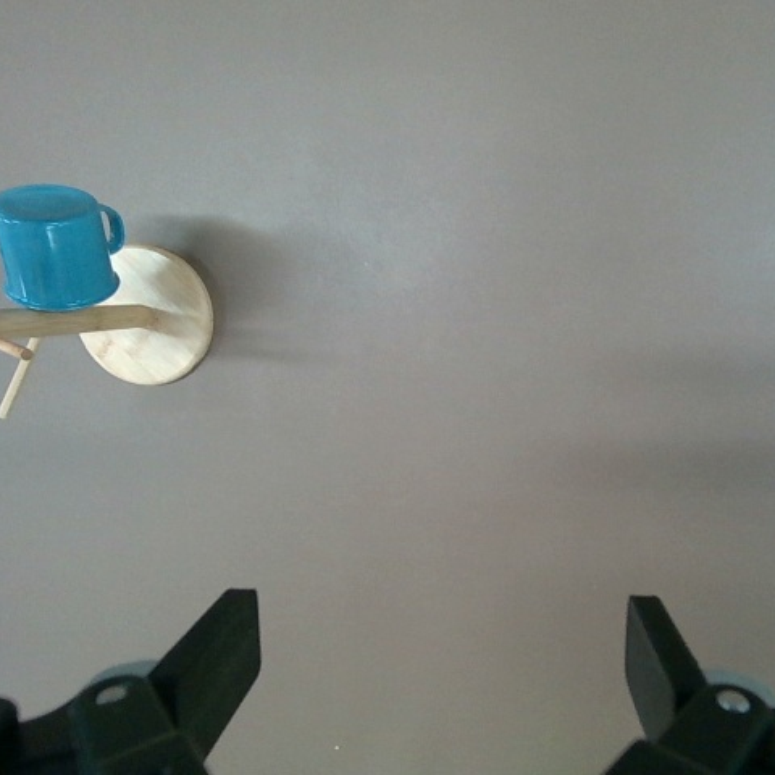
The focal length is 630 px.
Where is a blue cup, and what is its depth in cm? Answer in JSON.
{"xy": [55, 246], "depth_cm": 43.6}
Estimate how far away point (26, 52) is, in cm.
56.1
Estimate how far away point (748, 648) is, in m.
0.616
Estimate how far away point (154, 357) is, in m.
0.588
